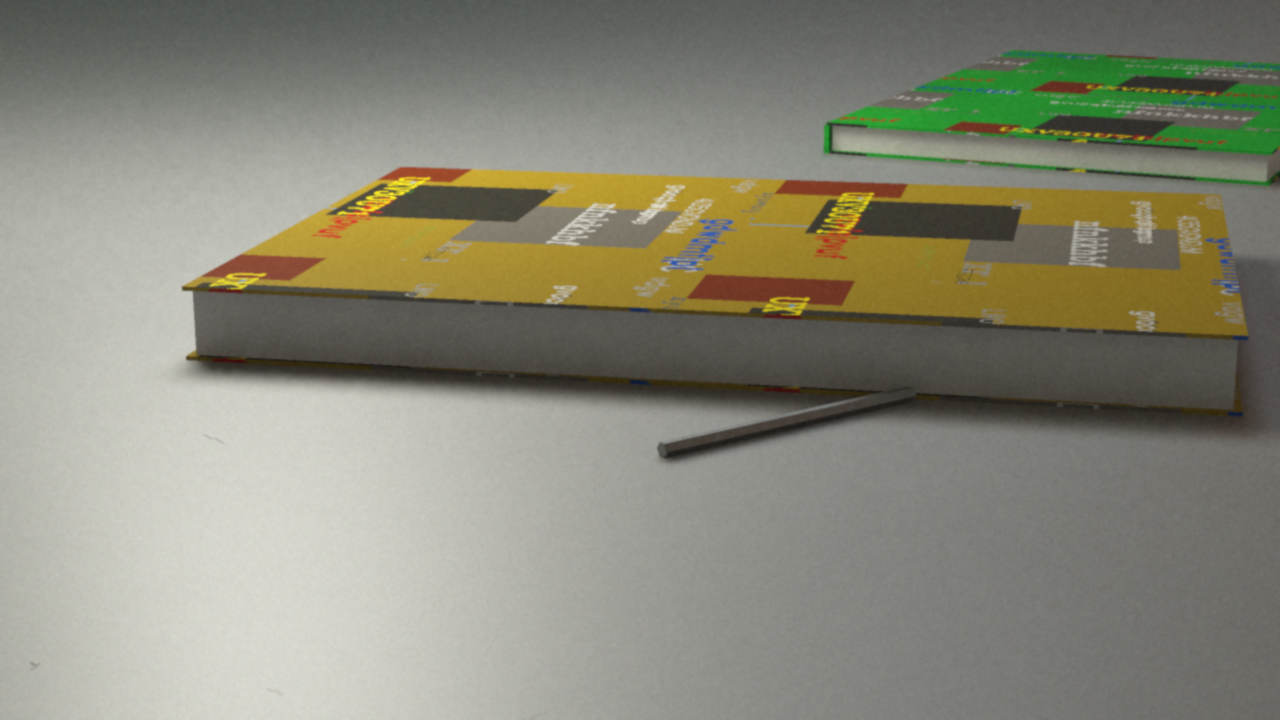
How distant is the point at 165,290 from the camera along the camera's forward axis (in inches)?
23.42

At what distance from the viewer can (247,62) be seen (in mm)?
1056

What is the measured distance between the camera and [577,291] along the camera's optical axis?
0.513 m

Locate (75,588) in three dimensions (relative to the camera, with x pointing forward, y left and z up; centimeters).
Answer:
(37.9, 9.6, -3.9)

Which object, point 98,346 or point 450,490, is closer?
point 450,490

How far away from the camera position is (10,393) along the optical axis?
1.631ft

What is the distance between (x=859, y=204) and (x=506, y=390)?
15.5 centimetres

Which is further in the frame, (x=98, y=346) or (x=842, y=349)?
(x=98, y=346)

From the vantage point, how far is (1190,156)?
74.6cm

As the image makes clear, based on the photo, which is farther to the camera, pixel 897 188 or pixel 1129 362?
pixel 897 188

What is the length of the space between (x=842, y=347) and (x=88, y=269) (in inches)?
9.36

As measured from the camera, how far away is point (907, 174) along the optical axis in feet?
2.489

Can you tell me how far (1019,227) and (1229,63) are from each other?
40.9cm

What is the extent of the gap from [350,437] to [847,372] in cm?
11.1

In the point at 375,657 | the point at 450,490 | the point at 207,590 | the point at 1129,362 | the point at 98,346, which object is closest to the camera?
the point at 375,657

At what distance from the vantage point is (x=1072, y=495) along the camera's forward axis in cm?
42.4

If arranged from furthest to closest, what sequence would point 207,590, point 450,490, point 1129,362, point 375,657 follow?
point 1129,362 → point 450,490 → point 207,590 → point 375,657

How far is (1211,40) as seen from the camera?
1123mm

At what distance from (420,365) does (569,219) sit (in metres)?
0.095

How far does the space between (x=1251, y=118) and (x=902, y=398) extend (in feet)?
1.214

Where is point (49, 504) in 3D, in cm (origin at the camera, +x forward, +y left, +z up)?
(42.2, 11.2, -2.7)

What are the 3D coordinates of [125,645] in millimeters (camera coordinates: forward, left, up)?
(354, 82, -45)

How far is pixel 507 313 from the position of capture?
0.506m
